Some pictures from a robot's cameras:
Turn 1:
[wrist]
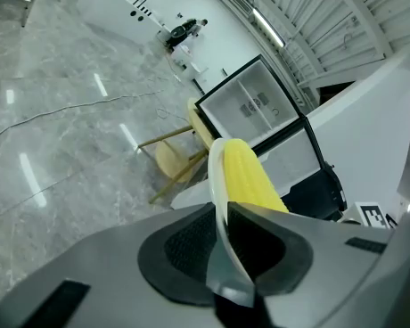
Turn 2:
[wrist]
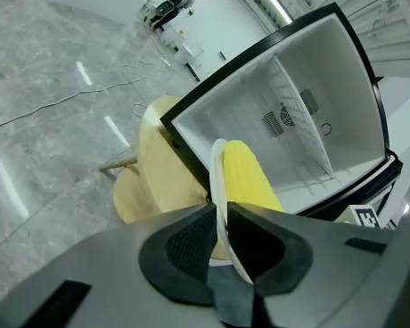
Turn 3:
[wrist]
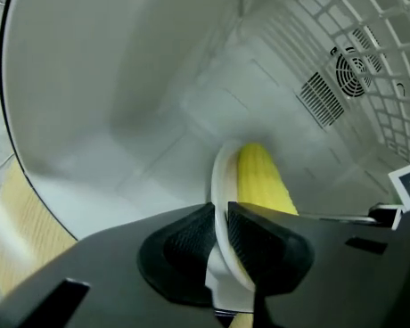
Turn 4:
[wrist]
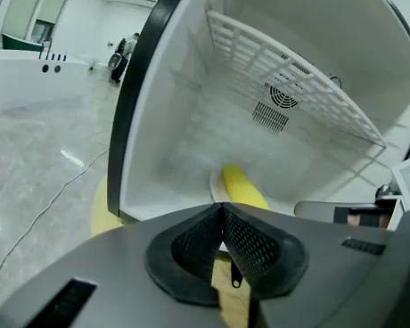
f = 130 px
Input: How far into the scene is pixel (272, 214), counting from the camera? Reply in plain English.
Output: About 0.084 m.
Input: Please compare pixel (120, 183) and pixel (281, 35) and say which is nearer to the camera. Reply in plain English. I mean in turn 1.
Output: Pixel (120, 183).
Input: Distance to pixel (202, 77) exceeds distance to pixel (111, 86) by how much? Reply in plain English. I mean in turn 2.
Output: 2.098 m, approximately.
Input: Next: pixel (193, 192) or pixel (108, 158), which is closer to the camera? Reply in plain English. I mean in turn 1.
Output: Pixel (108, 158) is closer to the camera.
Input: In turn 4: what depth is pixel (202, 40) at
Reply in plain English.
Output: It's 0.120 m away.
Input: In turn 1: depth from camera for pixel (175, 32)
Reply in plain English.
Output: Approximately 2.756 m.
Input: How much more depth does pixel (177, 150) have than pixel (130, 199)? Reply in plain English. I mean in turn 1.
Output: 0.256 m.
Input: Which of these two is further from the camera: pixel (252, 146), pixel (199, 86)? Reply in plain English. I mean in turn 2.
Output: Pixel (252, 146).
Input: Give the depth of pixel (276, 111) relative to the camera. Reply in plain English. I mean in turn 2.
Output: 0.385 m or so.
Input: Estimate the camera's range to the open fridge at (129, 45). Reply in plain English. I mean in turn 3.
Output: I'd estimate 0.052 m.
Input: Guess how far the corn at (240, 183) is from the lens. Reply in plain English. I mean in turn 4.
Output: The corn at (240, 183) sits about 0.250 m away.
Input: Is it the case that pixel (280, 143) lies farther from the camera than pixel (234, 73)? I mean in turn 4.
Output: Yes.
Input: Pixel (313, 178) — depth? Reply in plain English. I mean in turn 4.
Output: Around 0.292 m.
